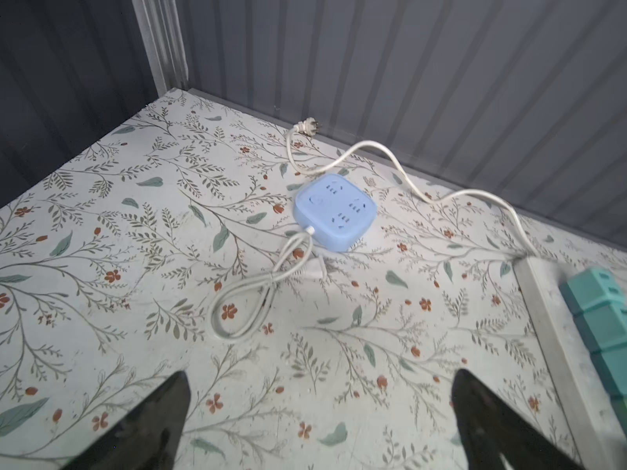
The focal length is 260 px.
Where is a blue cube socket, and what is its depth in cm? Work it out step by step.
Location: (334, 206)
Endpoints: (307, 185), (361, 236)
Size in the image = √((361 - 307)² + (236 - 185)²) = 74 px
Real size ≈ 9.9 cm
Distance = focal length · real size / size in the image = 260 · 9.9 / 74 = 34.8 cm
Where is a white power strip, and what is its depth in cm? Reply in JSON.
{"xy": [603, 446], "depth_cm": 24.7}
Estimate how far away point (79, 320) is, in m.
0.252
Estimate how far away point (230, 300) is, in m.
0.291
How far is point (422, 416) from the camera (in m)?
0.261
